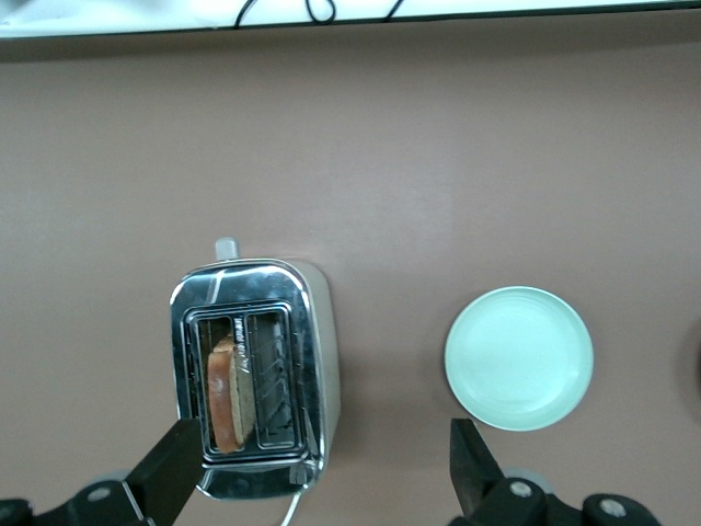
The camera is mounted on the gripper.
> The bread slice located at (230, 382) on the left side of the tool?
yep
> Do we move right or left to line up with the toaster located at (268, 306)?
Going by the photo, left.
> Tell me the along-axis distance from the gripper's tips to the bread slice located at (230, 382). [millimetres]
236 millimetres along the approach axis.
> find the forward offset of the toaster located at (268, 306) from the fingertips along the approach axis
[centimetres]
That'd be 27.0 centimetres.
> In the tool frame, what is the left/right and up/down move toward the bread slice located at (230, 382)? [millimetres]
The gripper should go 108 millimetres left and 69 millimetres down.
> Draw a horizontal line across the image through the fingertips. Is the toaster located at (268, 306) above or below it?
In the image, the toaster located at (268, 306) is above the fingertips.
